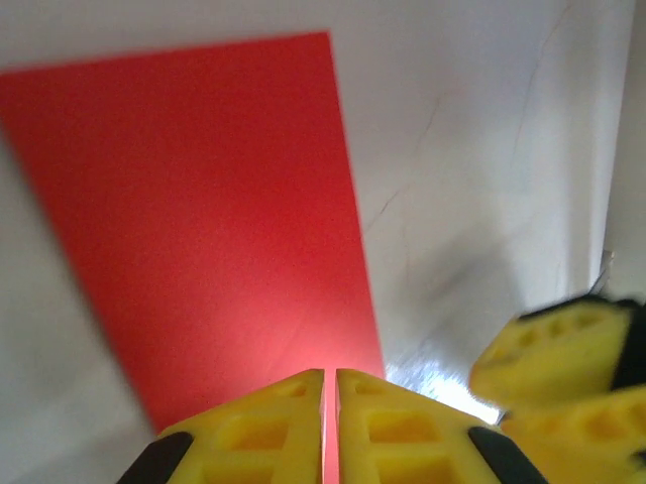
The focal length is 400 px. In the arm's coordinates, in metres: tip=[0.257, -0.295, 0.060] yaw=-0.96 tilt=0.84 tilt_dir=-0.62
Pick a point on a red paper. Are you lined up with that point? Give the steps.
Red paper: at (187, 170)
Going straight down, the gripper lands at: (228, 335)
Gap right in the picture: about -0.010 m
Gap up in the picture: about 0.051 m
Picture right, in the arm's axes = (cos(yaw), sin(yaw)) = (cos(-0.96), sin(-0.96)) = (0.574, -0.819)
Picture up, in the arm's axes = (-sin(yaw), cos(yaw)) = (0.819, 0.574)
Move = gap right * picture right + gap up * picture up = -0.010 * (0.574, -0.819) + 0.051 * (0.819, 0.574) = (0.036, 0.037) m
New position = tip + move = (0.257, -0.295) + (0.036, 0.037) = (0.293, -0.258) m
Length of the move = sqrt(0.036^2 + 0.037^2) = 0.052 m
Lined up (within 0.02 m)? 0.052 >= 0.02, so no
